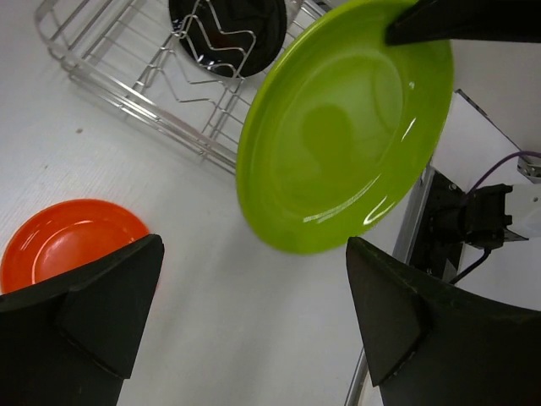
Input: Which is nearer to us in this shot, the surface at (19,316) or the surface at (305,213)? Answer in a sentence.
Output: Between the surface at (19,316) and the surface at (305,213), the lens is nearest to the surface at (19,316).
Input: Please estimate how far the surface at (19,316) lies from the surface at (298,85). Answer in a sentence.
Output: The distance of the surface at (19,316) from the surface at (298,85) is about 15.0cm.
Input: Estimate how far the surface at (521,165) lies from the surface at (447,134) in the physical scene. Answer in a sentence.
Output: The real-world distance between the surface at (447,134) and the surface at (521,165) is approximately 23.6cm.
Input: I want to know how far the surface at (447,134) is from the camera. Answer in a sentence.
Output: In this image, the depth of the surface at (447,134) is roughly 65.2cm.
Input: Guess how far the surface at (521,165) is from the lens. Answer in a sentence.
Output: Judging by eye, the surface at (521,165) is 73.6cm from the camera.
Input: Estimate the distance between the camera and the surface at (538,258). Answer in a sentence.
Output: The image puts the surface at (538,258) at a depth of 71.3cm.
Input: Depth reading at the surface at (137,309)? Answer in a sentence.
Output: The scene depth at the surface at (137,309) is 12.3cm.
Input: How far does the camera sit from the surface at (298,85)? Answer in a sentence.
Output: The surface at (298,85) lies at roughly 17.0cm from the camera.
